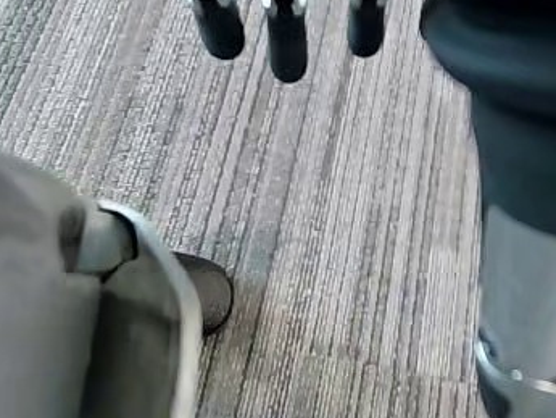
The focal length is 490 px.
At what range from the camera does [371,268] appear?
1.360 ft

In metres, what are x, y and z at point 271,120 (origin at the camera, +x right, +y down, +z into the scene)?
(-0.005, -0.079, 0.425)

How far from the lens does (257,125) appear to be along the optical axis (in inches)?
16.63

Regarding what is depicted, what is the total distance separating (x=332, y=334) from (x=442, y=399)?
10.7cm

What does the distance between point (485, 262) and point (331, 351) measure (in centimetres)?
34.4

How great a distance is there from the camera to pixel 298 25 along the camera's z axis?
0.523 ft

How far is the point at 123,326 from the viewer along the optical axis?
8.7 centimetres

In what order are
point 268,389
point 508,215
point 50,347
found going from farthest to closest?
point 268,389, point 50,347, point 508,215

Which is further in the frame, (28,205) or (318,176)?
(318,176)

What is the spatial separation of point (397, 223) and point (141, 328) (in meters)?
0.365

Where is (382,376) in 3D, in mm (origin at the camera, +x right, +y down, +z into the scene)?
(85, 133, 399)

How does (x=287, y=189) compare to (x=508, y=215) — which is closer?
(x=508, y=215)

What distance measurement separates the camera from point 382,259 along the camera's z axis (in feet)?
1.374

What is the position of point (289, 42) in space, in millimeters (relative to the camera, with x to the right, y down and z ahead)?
(4, -58, 166)

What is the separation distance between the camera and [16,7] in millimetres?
409

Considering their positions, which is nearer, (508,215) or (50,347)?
(508,215)

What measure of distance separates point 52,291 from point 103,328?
0.012 metres

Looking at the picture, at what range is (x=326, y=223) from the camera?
1.362 ft

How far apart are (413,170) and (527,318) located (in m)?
0.393

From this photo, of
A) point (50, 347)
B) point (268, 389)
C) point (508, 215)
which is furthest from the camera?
point (268, 389)

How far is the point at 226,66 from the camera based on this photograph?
1.404ft

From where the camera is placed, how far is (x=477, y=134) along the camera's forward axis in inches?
2.28

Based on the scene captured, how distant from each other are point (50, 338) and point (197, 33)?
15.50 inches
